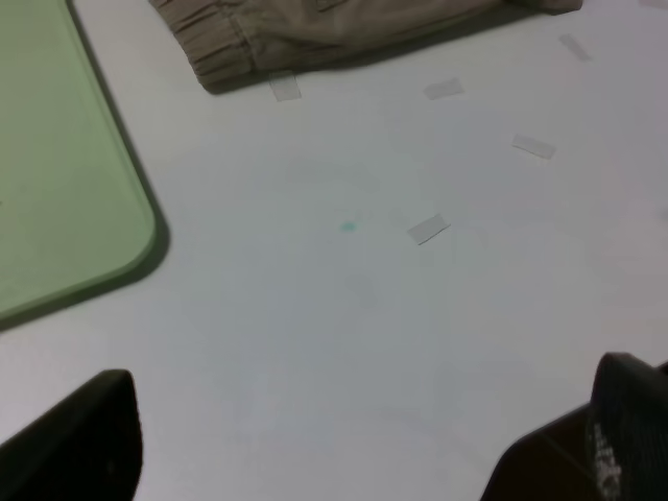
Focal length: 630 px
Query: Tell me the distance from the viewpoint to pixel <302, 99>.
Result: roughly 18.6 inches
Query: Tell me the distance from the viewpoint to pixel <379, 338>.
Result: roughly 14.8 inches
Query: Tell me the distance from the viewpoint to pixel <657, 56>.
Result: roughly 20.2 inches
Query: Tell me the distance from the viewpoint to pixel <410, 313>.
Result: roughly 15.2 inches
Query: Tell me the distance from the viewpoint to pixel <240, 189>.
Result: roughly 16.8 inches
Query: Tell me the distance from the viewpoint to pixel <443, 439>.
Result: roughly 13.7 inches
